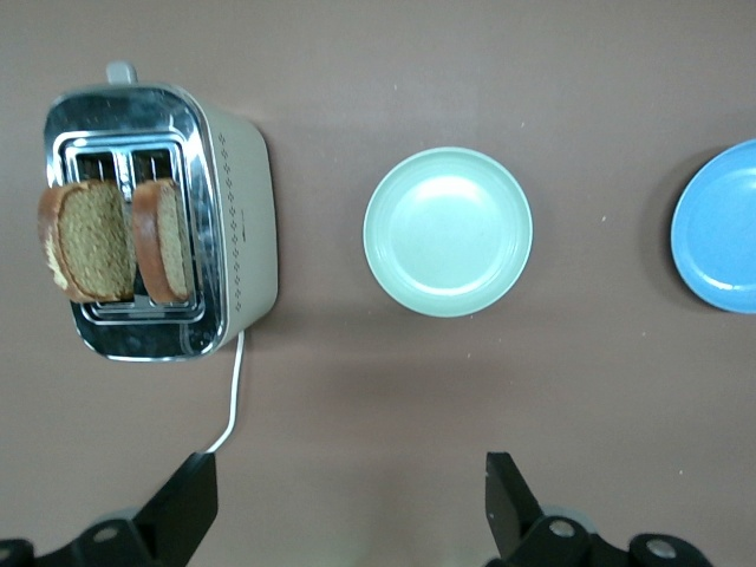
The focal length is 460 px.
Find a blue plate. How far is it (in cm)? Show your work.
Location: (721, 226)
Edge pixels: (712, 158), (712, 305)
Size in pixels = 305 − 158 = 147 px
True size ≈ 17.1 cm
Depth = focal length × true size / size in pixels = 460 × 17.1 / 147 = 53.5 cm
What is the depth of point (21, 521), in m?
0.697
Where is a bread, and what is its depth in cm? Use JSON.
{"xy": [95, 235], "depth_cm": 39.8}
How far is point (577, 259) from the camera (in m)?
0.562
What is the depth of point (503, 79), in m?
0.531
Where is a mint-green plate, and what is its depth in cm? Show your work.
Location: (445, 230)
Edge pixels: (363, 232), (532, 232)
Size in pixels = 532 − 363 = 169 px
True size ≈ 20.0 cm
Depth = focal length × true size / size in pixels = 460 × 20.0 / 169 = 54.4 cm
